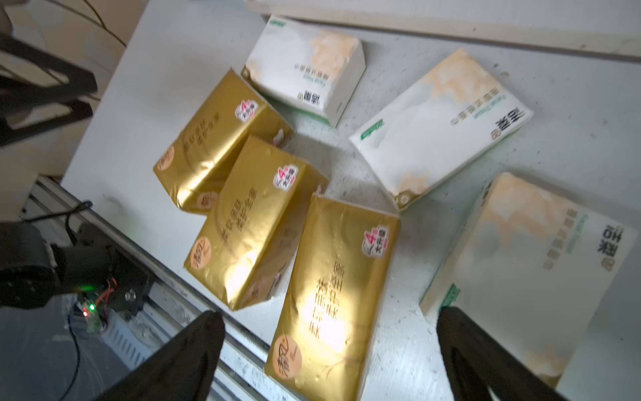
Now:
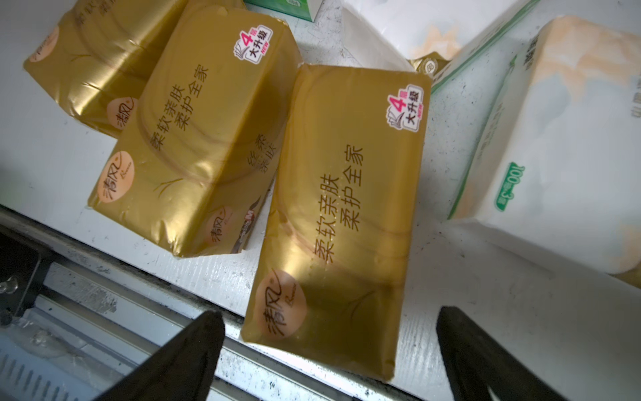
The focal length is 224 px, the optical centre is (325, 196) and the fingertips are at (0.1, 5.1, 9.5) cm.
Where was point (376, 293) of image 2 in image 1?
[343, 363]
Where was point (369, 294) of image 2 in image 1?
[339, 363]
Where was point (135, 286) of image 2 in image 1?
[202, 308]
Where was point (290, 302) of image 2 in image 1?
[293, 357]
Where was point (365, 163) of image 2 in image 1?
[345, 276]
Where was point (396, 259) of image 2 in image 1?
[359, 343]
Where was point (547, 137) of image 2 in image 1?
[480, 271]
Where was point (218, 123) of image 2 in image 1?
[260, 229]
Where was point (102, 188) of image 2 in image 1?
[192, 259]
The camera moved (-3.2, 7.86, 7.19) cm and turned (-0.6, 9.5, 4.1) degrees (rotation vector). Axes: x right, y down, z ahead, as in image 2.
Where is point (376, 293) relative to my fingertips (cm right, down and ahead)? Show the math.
In image 1: (343, 363)
Lens distortion: small, but non-square pixels can throw off triangulation
Depth by eye ≈ 10.9 cm
Right of the camera ≈ 2.5 cm
Down from the camera ≈ 4.4 cm
Offset = (right, down, depth) - fingertips = (2.5, 4.4, 10.9) - (0.1, 5.1, 9.5) = (2.4, -0.7, 1.4) cm
Would the fingertips close on that exact spot? no
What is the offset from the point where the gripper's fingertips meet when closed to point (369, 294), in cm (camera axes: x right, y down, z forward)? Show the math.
In image 1: (339, 363)
Lens distortion: small, but non-square pixels can throw off triangulation
Depth by eye ≈ 10.9 cm
Right of the camera ≈ 2.2 cm
Down from the camera ≈ 4.5 cm
Offset = (right, down, depth) - fingertips = (2.2, 4.5, 10.9) - (0.1, 5.1, 9.5) = (2.1, -0.6, 1.4) cm
Would the fingertips close on that exact spot? no
